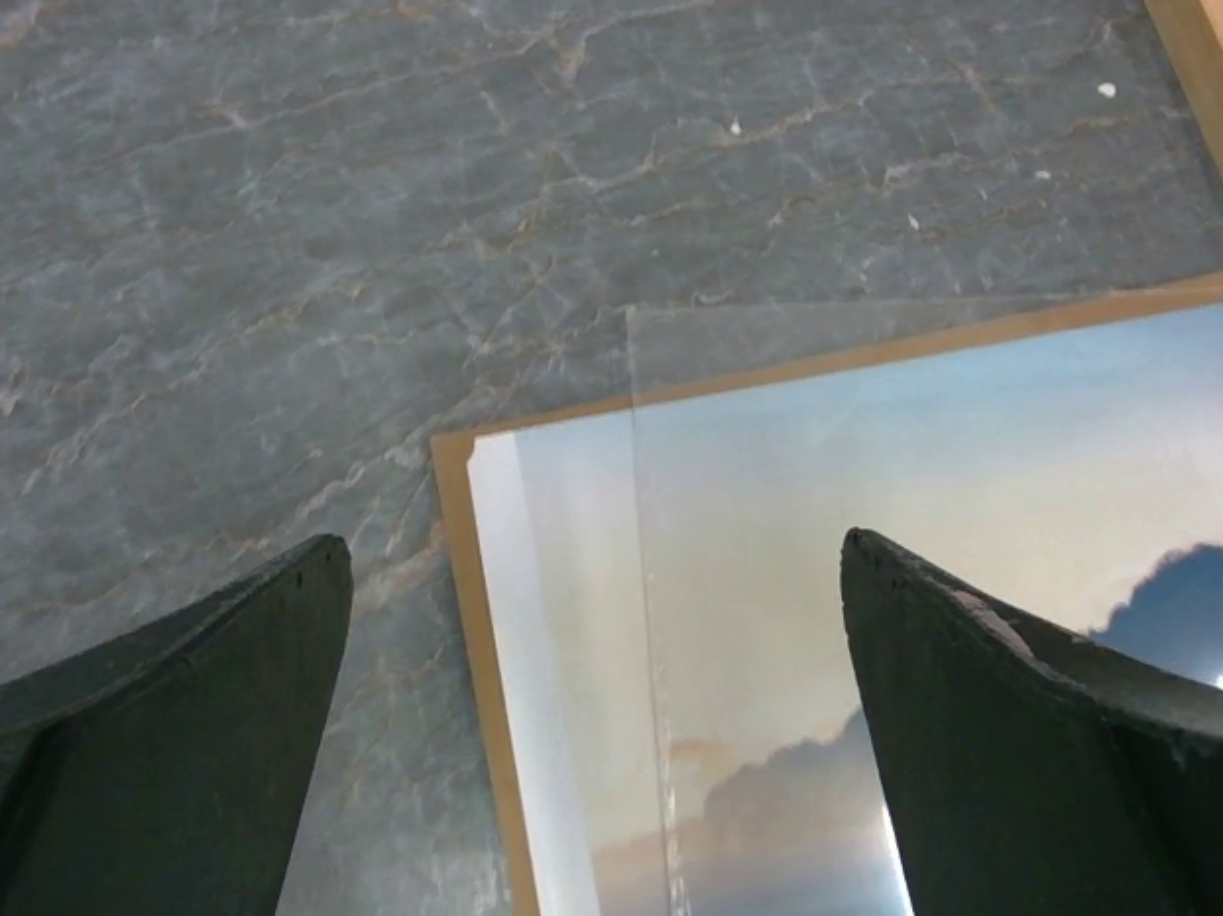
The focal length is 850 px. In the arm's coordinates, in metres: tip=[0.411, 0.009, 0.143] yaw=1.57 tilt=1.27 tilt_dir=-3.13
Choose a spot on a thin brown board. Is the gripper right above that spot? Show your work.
Thin brown board: at (1212, 287)
Spot straight below the gripper: (602, 656)
Error right in the image ≈ 0.227 m
Error up in the image ≈ 0.132 m
Image right, in the arm's axes = (cos(yaw), sin(yaw)) = (cos(1.57), sin(1.57)) = (0.001, 1.000)
Image up, in the arm's axes = (-sin(yaw), cos(yaw)) = (-1.000, 0.001)
Move = error right × image right + error up × image up = 0.227 × (0.001, 1.000) + 0.132 × (-1.000, 0.001) = (-0.132, 0.227) m
Target = tip + move = (0.411, 0.009) + (-0.132, 0.227) = (0.279, 0.236) m
Distance to move = √((-0.132)² + 0.227²) = 0.263 m
Lined up (within 0.02 m)? 0.263 ≥ 0.02, so no
